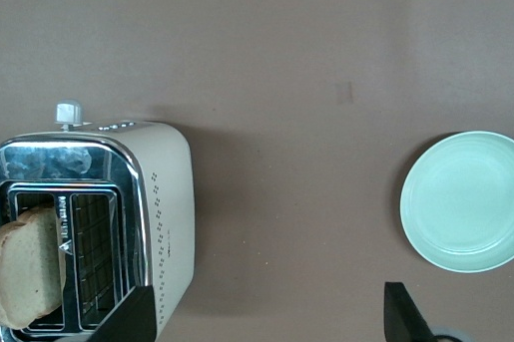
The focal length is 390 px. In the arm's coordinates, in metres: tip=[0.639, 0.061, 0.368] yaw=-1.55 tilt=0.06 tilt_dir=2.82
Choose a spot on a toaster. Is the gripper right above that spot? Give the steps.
Toaster: pixel (115, 177)
Where the gripper would land: (295, 151)
Offset right in the image ≈ -0.161 m
Offset up in the image ≈ 0.008 m (measured in the arm's xy plane; from this camera angle, the point appears below the landing spot)
Image right, in the arm's axes = (cos(yaw), sin(yaw)) = (cos(-1.55), sin(-1.55)) = (0.021, -1.000)
Image up, in the arm's axes = (-sin(yaw), cos(yaw)) = (1.000, 0.021)
Move = offset right · image right + offset up · image up = -0.161 · (0.021, -1.000) + 0.008 · (1.000, 0.021) = (0.005, 0.161) m
New position = tip + move = (0.639, 0.061) + (0.005, 0.161) = (0.644, 0.222) m
Distance to move = √(0.005² + 0.161²) = 0.161 m
Lined up (within 0.02 m)? 0.161 ≥ 0.02, so no
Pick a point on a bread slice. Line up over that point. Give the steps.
Bread slice: pixel (19, 267)
Where the gripper would land: (295, 151)
Offset right in the image ≈ -0.244 m
Offset up in the image ≈ -0.068 m
Image right, in the arm's axes = (cos(yaw), sin(yaw)) = (cos(-1.55), sin(-1.55)) = (0.021, -1.000)
Image up, in the arm's axes = (-sin(yaw), cos(yaw)) = (1.000, 0.021)
Move = offset right · image right + offset up · image up = -0.244 · (0.021, -1.000) + (-0.068) · (1.000, 0.021) = (-0.073, 0.243) m
New position = tip + move = (0.639, 0.061) + (-0.073, 0.243) = (0.566, 0.304) m
Distance to move = √((-0.073)² + 0.243²) = 0.254 m
Already lined up (within 0.02 m)? 0.254 ≥ 0.02, so no
